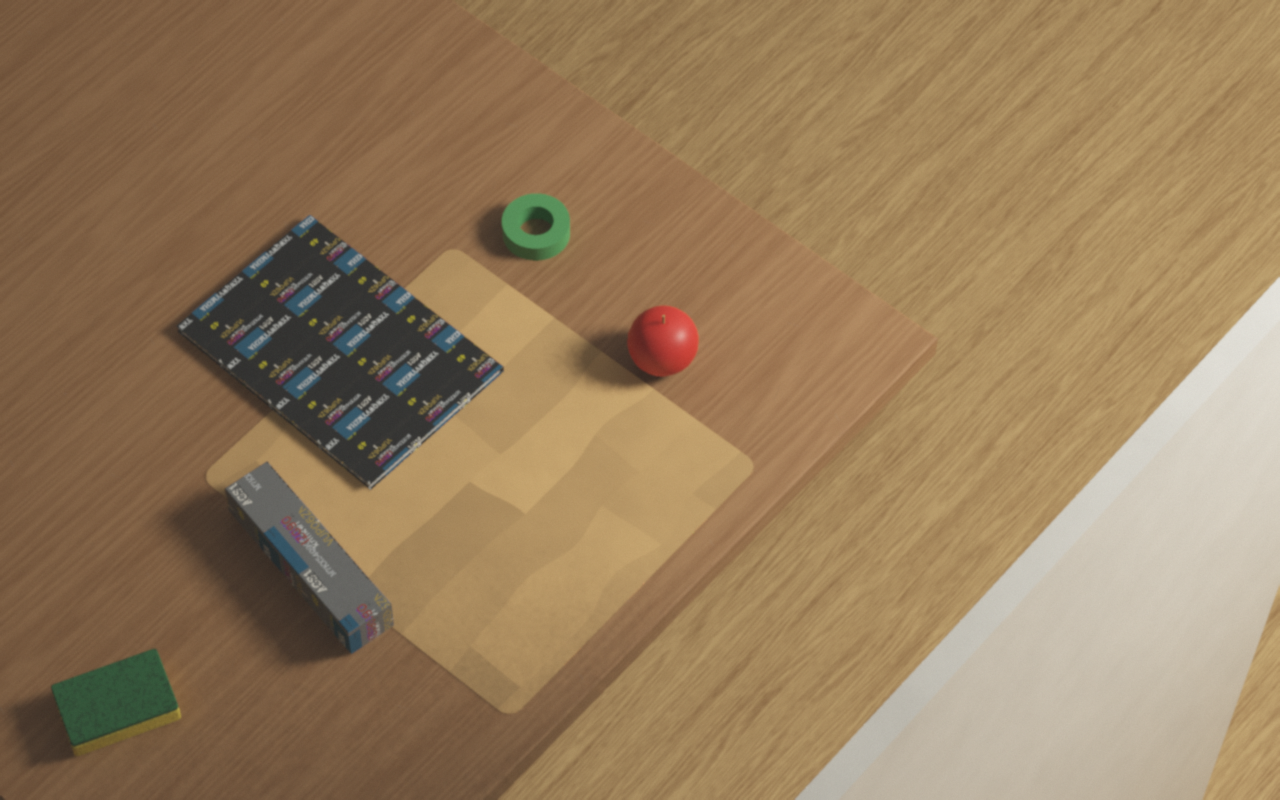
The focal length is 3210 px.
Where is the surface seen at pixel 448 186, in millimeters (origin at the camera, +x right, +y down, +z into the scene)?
(-174, -194, 2909)

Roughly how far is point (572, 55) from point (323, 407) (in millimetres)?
1386

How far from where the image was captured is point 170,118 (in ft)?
9.672

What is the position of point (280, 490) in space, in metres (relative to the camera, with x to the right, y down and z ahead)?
(-0.301, 0.076, 2.689)

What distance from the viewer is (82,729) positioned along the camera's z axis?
2.584 metres

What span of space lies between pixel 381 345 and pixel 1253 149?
1572 mm

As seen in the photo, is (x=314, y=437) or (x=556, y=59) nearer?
(x=314, y=437)

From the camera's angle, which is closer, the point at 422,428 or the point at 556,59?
the point at 422,428

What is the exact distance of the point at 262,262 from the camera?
2.850 metres

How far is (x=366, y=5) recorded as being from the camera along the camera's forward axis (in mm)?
3022

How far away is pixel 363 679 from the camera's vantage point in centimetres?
263.7

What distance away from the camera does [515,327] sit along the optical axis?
9.270 feet

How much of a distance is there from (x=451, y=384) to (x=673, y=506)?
0.225 meters

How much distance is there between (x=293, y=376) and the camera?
9.137 ft

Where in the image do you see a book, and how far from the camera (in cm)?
(340, 351), 279.9 cm

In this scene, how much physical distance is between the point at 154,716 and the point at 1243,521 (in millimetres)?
880

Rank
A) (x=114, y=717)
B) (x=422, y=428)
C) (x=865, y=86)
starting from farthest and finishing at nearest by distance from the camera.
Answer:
(x=865, y=86) > (x=422, y=428) > (x=114, y=717)

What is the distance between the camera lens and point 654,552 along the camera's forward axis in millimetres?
2703
